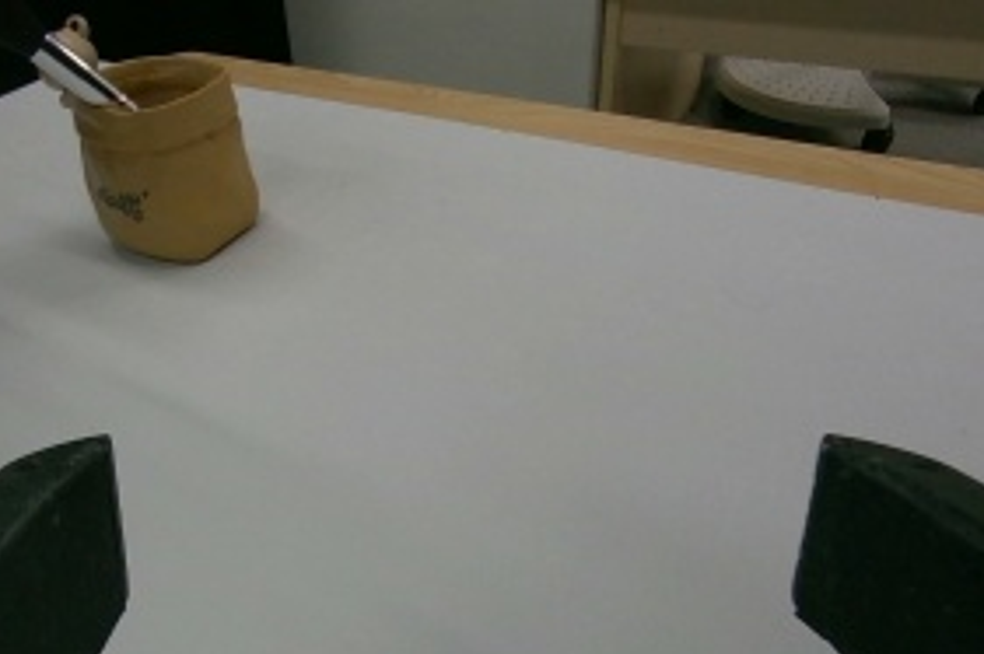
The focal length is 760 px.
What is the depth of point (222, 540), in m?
0.244
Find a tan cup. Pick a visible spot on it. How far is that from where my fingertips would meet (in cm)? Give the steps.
Where the fingertips would meet: at (450, 463), depth ≈ 11.2 cm
Tan cup: at (166, 173), depth ≈ 34.5 cm
Forward = object depth - fingertip depth = 34.5 - 11.2 = 23.3 cm
Right of the fingertips ≈ -11.1 cm
Down from the fingertips ≈ -11.8 cm
Straight-line distance = sqrt(forward^2 + right^2 + down^2) = sqrt(23.3^2 + (-11.1)^2 + (-11.8)^2) = 28.4 cm
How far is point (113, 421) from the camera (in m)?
0.293
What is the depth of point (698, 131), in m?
0.475
